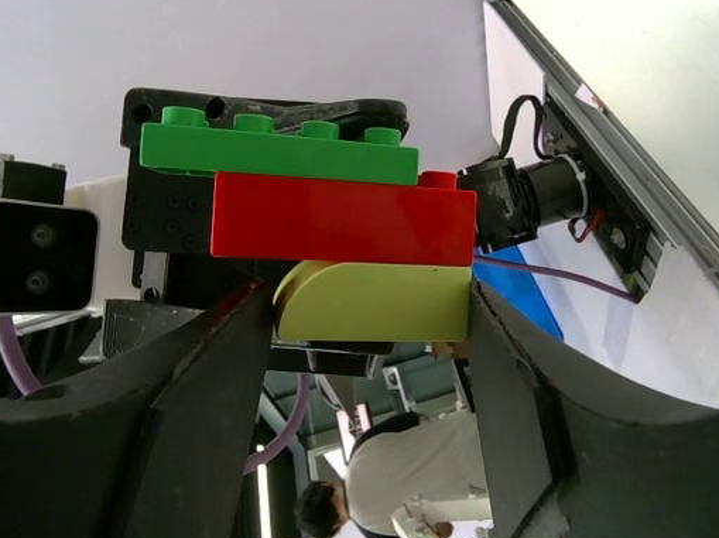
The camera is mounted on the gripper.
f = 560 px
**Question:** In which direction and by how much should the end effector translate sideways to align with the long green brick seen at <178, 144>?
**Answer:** 4.2 cm to the left

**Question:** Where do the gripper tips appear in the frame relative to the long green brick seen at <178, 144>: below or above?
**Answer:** Below

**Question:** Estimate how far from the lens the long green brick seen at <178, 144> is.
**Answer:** About 12.2 cm

